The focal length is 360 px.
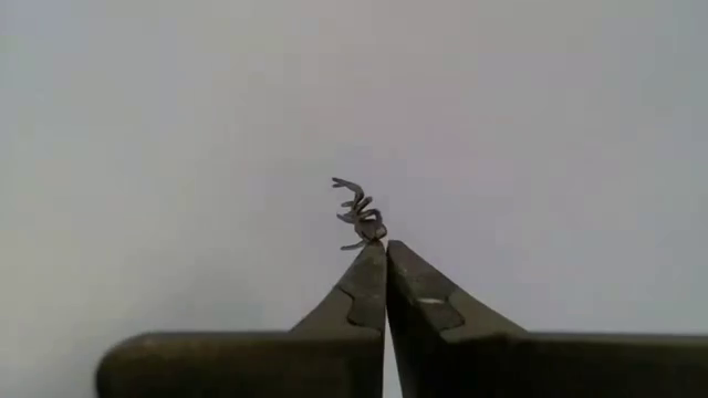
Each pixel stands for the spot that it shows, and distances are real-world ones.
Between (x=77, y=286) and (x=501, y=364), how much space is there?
0.182m

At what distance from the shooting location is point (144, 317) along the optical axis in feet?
0.524

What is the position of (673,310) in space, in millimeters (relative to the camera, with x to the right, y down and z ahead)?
(142, 50, 157)

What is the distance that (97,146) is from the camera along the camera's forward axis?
5.82 inches

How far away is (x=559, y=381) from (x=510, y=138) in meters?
0.127

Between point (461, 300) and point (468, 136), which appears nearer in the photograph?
point (461, 300)

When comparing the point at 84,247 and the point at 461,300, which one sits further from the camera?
the point at 84,247

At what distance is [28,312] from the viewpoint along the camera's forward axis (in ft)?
0.524

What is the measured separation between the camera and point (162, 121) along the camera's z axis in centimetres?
14.6

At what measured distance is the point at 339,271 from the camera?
0.511 ft

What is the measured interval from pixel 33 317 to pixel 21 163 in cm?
7.0

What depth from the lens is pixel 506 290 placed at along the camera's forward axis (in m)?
0.157

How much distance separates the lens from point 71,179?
5.91 inches

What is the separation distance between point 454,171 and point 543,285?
65 millimetres

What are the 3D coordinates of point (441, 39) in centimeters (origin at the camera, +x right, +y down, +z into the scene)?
(3.5, -6.2, 14.1)

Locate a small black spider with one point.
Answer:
(360, 216)

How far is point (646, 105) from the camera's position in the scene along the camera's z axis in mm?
144

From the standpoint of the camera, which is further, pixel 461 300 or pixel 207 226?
pixel 207 226
